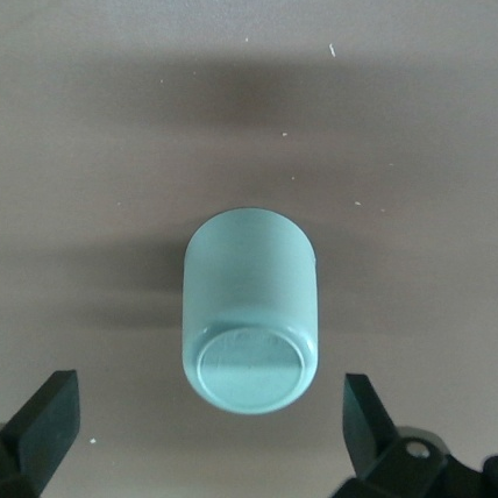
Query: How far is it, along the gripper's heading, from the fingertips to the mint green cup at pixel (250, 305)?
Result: 1.6 cm
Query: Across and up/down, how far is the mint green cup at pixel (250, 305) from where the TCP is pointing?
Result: right: 1.3 cm, up: 2.5 cm
